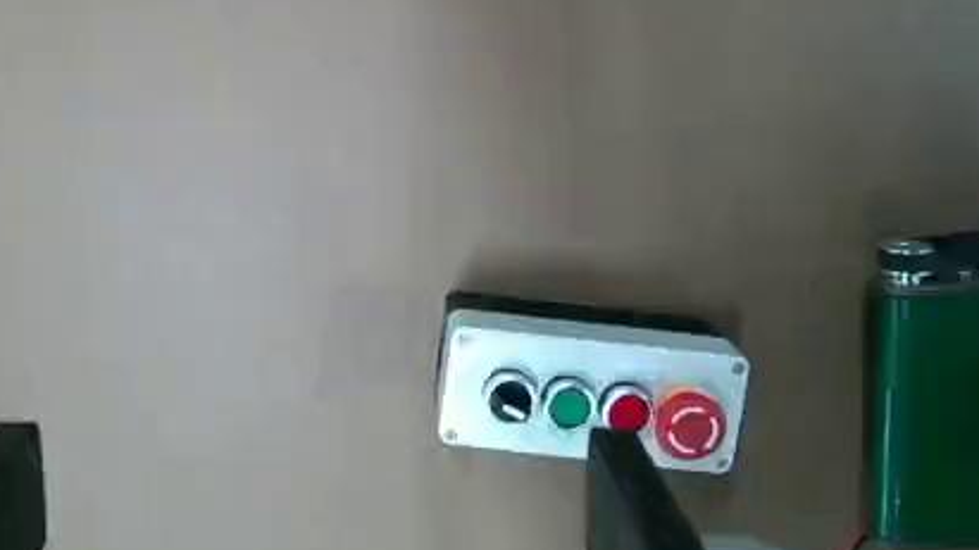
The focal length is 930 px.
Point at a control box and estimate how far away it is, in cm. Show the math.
Pixel: (534, 372)
Opposite edges: (438, 367), (744, 399)
Size in the image = √((744 - 438)² + (399 - 367)²) = 308 px
True size ≈ 17.4 cm
Depth = focal length · true size / size in the image = 930 · 17.4 / 308 = 52.5 cm
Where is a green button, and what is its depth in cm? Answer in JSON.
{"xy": [570, 408], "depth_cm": 51.5}
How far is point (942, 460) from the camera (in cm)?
52.9
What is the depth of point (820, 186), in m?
0.573
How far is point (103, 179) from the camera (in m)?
0.580
